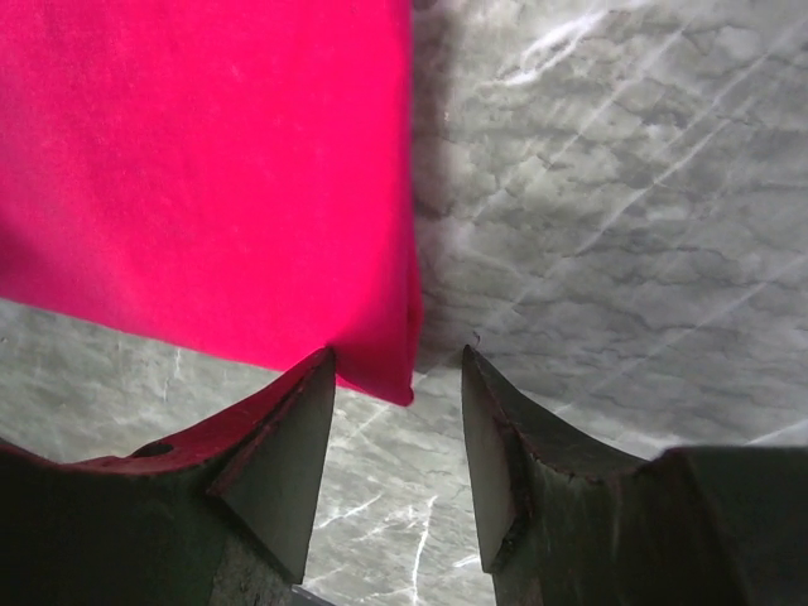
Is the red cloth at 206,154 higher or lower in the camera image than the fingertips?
The red cloth at 206,154 is higher in the camera image.

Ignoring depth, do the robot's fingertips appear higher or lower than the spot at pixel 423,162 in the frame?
In the frame, the robot's fingertips appear lower than the spot at pixel 423,162.

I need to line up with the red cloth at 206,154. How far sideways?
About 0.051m to the left, I think.

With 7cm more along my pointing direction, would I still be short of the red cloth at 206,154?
No.

